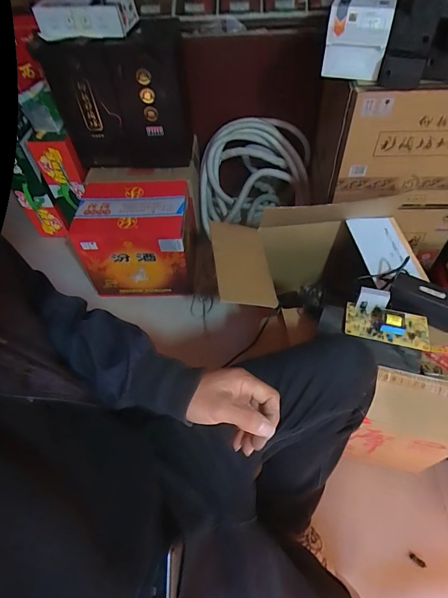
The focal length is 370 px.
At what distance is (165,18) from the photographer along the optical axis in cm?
96.8

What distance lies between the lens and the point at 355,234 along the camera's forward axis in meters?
0.978

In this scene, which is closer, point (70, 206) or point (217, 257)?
point (217, 257)

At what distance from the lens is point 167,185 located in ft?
3.625

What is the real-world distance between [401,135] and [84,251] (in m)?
0.872

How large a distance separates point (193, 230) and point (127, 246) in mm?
280

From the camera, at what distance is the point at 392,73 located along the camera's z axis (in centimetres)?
73.8

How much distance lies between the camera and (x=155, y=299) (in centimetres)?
120.1

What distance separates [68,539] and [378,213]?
3.236ft

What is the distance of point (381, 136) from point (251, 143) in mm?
475

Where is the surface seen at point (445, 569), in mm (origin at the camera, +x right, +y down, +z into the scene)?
(462, 563, 767)

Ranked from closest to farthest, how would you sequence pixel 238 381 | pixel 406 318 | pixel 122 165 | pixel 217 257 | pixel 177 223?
pixel 238 381, pixel 406 318, pixel 217 257, pixel 177 223, pixel 122 165

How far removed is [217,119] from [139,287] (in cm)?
63.6

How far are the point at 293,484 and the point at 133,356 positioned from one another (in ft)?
1.504

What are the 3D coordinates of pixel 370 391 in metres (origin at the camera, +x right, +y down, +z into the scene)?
(0.230, 0.145, 0.577)

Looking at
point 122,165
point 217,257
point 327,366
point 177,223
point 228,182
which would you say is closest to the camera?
point 327,366

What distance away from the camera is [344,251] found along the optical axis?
42.16 inches

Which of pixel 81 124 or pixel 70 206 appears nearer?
pixel 81 124

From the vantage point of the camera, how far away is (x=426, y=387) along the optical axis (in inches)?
25.75

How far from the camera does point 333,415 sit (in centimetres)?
57.6

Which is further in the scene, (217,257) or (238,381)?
(217,257)

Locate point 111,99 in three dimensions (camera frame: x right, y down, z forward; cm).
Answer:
(-30.4, -53.8, 99.3)

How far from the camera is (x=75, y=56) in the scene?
2.987 ft
